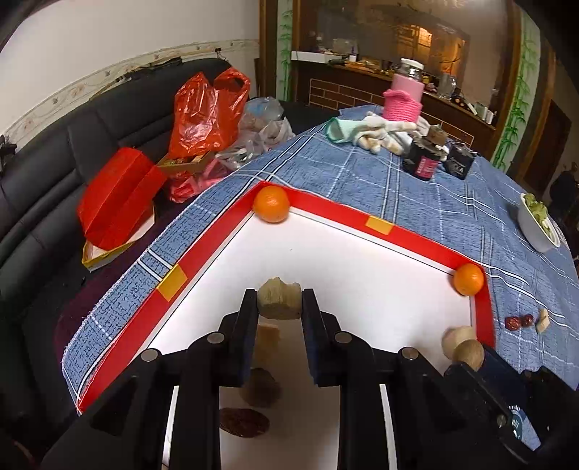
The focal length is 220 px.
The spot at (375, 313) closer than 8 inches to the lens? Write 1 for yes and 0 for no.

1

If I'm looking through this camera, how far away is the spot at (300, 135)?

The spot at (300, 135) has a depth from the camera of 14.0 inches.

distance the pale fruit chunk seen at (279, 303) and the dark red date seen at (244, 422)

The segment joining the pale fruit chunk seen at (279, 303) and the dark red date seen at (244, 422) has a length of 3.0 inches.

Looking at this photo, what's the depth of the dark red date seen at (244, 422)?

In camera coordinates, the dark red date seen at (244, 422) has a depth of 3.6 inches.

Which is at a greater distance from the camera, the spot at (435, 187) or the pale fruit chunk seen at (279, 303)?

Seen from the camera, of the spot at (435, 187) and the pale fruit chunk seen at (279, 303) the further one is the spot at (435, 187).

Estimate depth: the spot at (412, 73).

The camera sees the spot at (412, 73) at a depth of 11.3 inches.

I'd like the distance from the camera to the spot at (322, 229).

The spot at (322, 229) has a depth from the camera of 8.5 inches.

